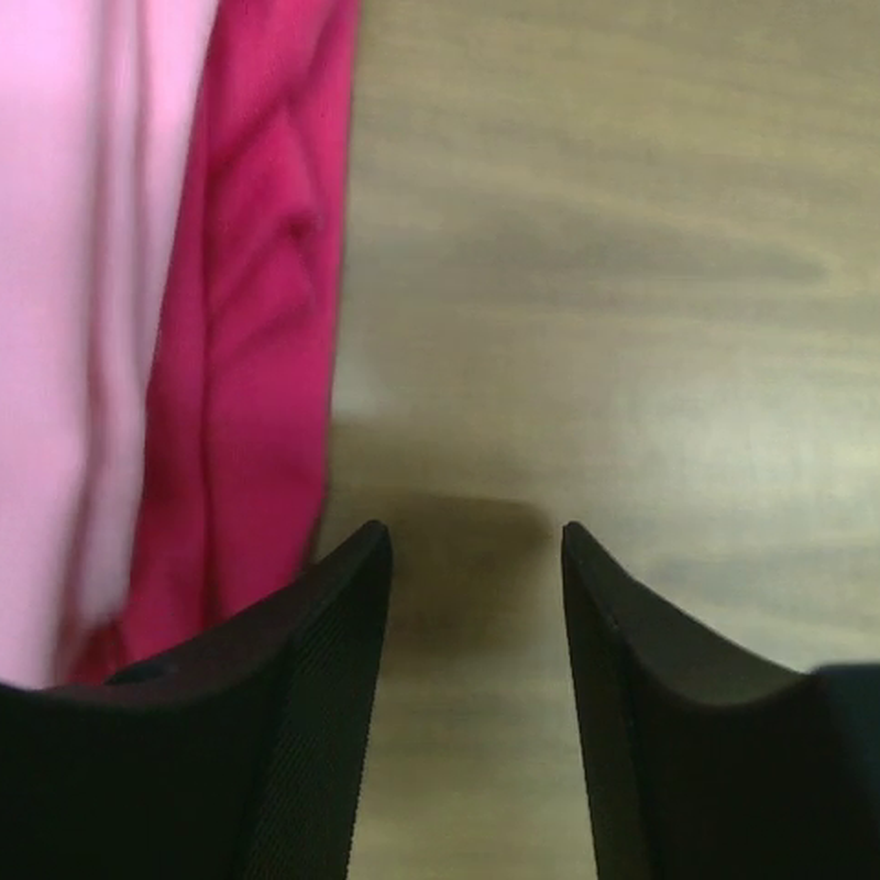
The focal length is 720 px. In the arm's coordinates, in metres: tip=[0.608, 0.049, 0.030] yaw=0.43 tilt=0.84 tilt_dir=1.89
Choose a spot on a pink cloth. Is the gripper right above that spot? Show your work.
Pink cloth: at (237, 398)
Going straight down, the gripper lands at: (472, 524)
Error right in the image ≈ -0.046 m
Error up in the image ≈ 0.027 m
Image right, in the arm's axes = (cos(yaw), sin(yaw)) = (cos(0.43), sin(0.43)) = (0.909, 0.417)
Image up, in the arm's axes = (-sin(yaw), cos(yaw)) = (-0.417, 0.909)
Move = error right * image right + error up * image up = -0.046 * (0.909, 0.417) + 0.027 * (-0.417, 0.909) = (-0.053, 0.005) m
Goal = tip + move = (0.608, 0.049) + (-0.053, 0.005) = (0.555, 0.054) m
Length of the move = sqrt((-0.053)^2 + 0.005^2) = 0.053 m
Lined up (within 0.02 m)? 0.053 >= 0.02, so no
